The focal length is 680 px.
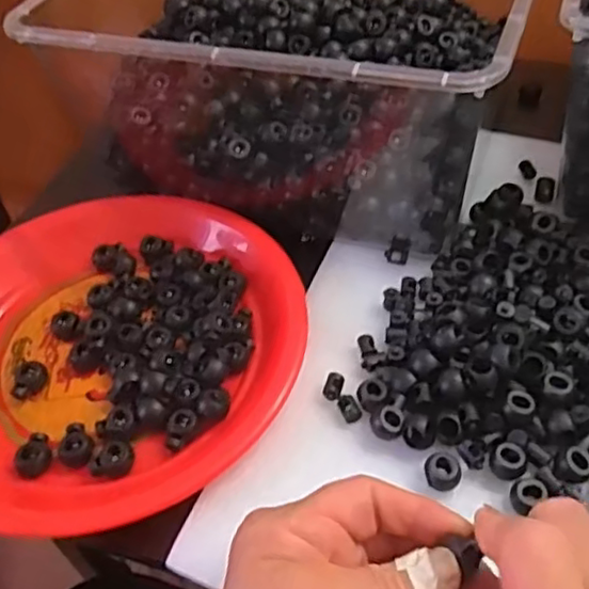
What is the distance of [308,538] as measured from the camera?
0.837 ft

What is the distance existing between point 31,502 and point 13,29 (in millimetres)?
265

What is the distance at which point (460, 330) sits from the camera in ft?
1.192

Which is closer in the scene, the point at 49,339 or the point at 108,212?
the point at 49,339

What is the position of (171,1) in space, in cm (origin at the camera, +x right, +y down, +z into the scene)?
(-8.8, -21.0, 48.2)

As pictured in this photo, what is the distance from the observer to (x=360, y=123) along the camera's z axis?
16.88 inches

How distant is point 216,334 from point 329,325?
0.065 meters

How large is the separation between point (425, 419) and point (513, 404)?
4.4 cm

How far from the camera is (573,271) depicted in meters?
0.395

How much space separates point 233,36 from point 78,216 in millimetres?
161

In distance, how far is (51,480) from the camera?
1.193 feet

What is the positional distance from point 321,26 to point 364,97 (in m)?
0.063

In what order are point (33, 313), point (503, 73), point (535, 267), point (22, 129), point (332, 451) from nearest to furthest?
point (503, 73) < point (332, 451) < point (535, 267) < point (33, 313) < point (22, 129)

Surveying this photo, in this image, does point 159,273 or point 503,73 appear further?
point 159,273

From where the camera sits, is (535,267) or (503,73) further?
(535,267)

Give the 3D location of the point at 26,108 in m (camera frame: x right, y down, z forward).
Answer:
(-0.495, -0.345, 1.265)

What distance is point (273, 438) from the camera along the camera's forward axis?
36.1 centimetres

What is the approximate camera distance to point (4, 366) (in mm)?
415

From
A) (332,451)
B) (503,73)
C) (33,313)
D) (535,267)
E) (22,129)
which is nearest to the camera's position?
(503,73)

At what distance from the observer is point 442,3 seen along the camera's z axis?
482mm

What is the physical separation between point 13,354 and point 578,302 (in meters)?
0.334

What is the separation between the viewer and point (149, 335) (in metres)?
0.405

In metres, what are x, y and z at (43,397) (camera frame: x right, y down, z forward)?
(-0.143, 0.058, 0.398)
